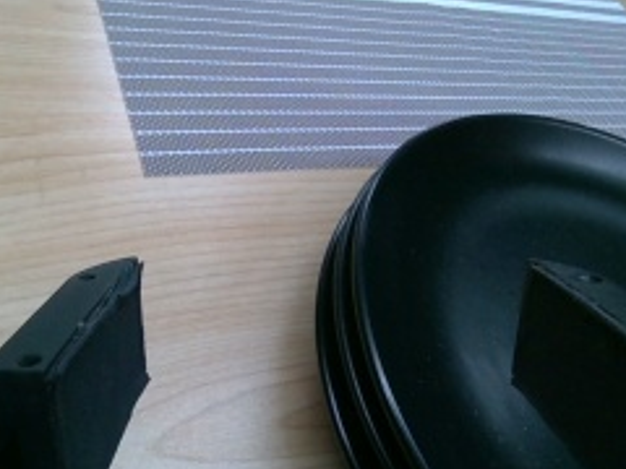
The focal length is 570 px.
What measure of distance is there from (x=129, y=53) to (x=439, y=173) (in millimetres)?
158

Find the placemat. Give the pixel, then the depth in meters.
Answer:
(382, 69), 0.327 meters

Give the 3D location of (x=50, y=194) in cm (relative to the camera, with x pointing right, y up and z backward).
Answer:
(-9.5, 1.5, -20.1)

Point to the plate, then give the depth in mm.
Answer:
[567,212], 237 mm

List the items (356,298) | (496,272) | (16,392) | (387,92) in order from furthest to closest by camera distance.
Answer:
(387,92)
(496,272)
(356,298)
(16,392)

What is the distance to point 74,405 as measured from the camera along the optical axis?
0.071 meters

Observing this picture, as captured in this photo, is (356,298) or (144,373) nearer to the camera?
(144,373)

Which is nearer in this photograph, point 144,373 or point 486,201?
point 144,373

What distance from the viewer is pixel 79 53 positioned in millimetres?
257

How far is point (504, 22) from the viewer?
420mm

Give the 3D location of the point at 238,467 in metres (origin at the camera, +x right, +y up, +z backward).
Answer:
(-0.021, -0.067, -0.159)

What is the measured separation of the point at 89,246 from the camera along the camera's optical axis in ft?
0.629

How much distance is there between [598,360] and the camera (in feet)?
0.278

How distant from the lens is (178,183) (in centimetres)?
22.3

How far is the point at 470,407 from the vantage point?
16.9 cm

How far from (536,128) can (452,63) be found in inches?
5.29

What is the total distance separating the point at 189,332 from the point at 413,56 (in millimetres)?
238

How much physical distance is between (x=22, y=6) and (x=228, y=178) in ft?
0.455

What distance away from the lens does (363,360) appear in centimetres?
14.4
